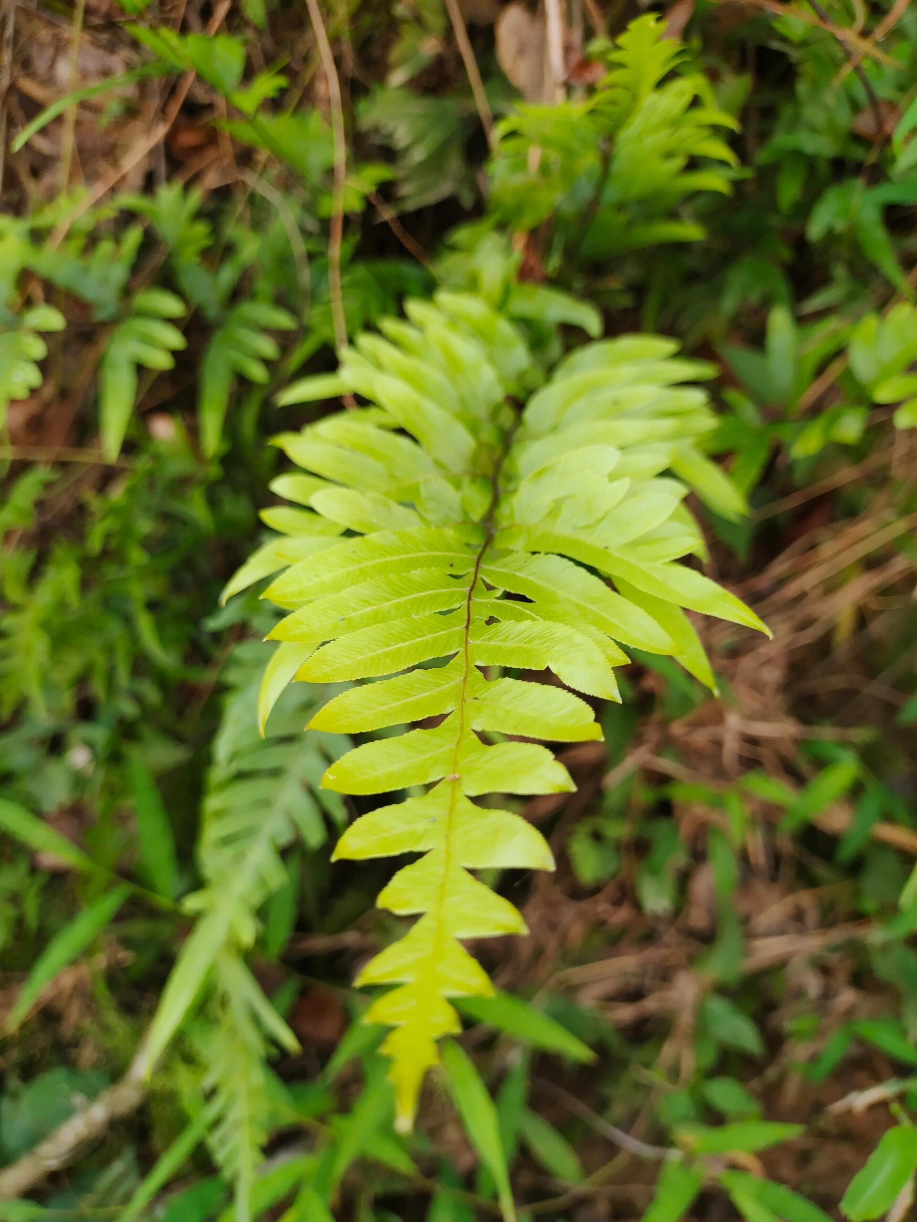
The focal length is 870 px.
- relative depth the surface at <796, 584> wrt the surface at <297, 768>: 12.3 cm
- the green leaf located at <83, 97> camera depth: 39.5 cm
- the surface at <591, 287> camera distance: 47.7 cm
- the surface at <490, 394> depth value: 39.3 cm
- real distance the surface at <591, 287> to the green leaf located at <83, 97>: 26.2 cm
